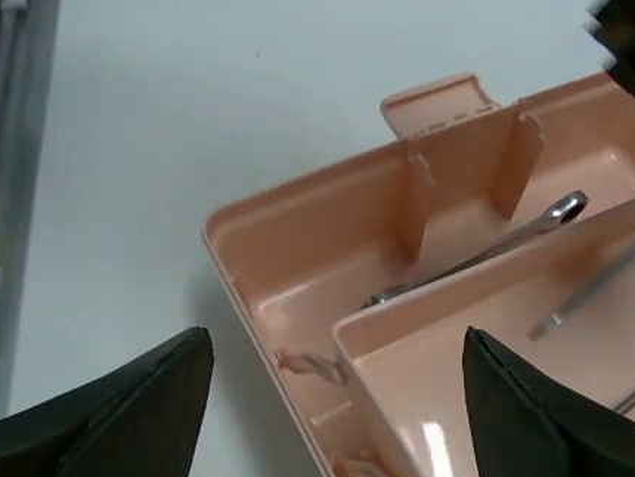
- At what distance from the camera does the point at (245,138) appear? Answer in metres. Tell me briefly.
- Seen from the camera, the point at (245,138) lies at a depth of 0.569m.
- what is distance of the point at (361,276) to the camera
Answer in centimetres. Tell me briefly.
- In this image, the depth of the point at (361,276) is roughly 48.2cm.
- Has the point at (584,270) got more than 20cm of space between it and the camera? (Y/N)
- Y
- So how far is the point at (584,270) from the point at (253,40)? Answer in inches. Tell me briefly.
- The 3D distance between the point at (584,270) and the point at (253,40) comes to 17.7in.
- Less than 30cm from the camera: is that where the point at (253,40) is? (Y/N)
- N
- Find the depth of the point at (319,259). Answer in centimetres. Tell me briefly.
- The depth of the point at (319,259) is 47.0cm.
